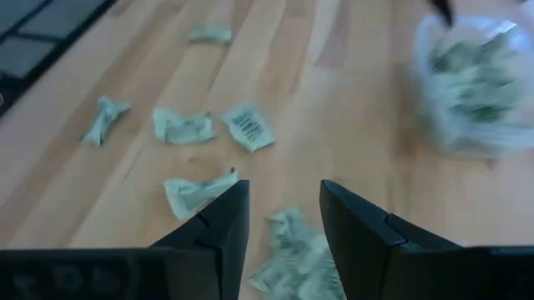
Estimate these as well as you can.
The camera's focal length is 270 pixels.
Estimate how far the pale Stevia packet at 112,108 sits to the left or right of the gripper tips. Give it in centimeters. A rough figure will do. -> 15 left
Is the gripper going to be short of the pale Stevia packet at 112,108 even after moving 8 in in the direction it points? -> Nope.
